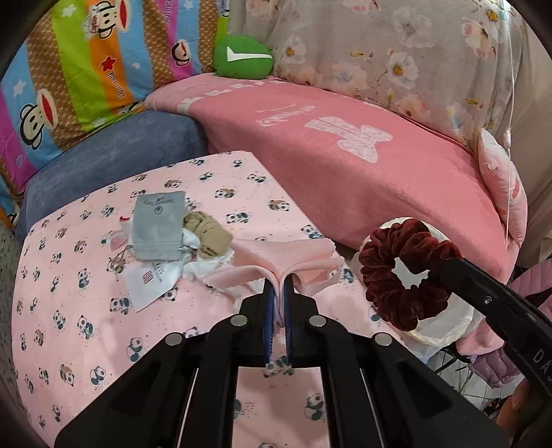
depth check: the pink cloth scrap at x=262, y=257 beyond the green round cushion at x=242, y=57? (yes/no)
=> No
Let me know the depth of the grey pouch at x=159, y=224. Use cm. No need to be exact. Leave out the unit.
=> 24
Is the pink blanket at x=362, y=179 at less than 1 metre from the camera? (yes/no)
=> Yes
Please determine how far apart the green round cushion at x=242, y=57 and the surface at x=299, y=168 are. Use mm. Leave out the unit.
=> 913
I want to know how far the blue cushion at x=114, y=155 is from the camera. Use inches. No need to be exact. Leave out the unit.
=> 19
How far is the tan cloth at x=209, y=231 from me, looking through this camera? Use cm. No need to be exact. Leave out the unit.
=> 25
